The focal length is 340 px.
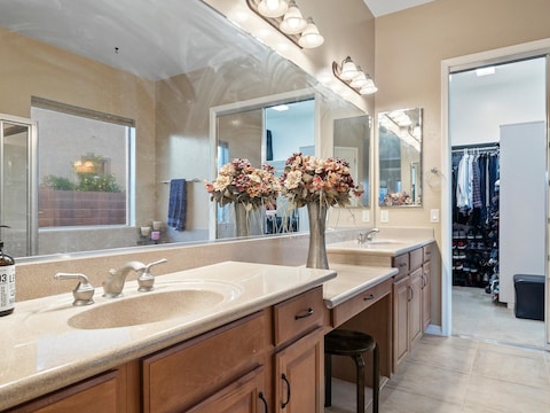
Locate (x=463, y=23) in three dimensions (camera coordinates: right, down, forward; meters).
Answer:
(1.73, -1.66, 3.05)

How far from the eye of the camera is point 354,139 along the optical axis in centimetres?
316

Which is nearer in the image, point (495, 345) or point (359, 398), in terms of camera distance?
point (359, 398)

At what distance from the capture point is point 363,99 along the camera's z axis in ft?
10.8

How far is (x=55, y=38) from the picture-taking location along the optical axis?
112 cm

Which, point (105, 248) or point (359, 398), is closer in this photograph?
point (105, 248)

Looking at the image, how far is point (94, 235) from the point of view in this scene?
124 cm

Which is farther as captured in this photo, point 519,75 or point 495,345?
point 519,75

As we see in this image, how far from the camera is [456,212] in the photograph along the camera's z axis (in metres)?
4.77

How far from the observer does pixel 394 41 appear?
134 inches

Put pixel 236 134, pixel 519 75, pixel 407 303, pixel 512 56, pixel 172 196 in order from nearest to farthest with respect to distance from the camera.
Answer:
1. pixel 172 196
2. pixel 236 134
3. pixel 407 303
4. pixel 512 56
5. pixel 519 75

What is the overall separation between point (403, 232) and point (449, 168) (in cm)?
73

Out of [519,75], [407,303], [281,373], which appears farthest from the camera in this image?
[519,75]

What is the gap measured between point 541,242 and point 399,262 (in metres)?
2.55

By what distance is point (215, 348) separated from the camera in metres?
0.87

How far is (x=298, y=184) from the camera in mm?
1786

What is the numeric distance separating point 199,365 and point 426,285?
2571mm

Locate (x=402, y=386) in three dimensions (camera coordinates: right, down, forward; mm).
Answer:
(848, 1187, 2172)

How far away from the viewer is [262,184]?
1900mm

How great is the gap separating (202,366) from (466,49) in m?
3.42

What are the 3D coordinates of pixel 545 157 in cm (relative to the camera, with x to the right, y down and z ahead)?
(237, -43, 282)

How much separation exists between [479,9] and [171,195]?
10.5 ft

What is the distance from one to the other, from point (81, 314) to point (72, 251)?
314 millimetres
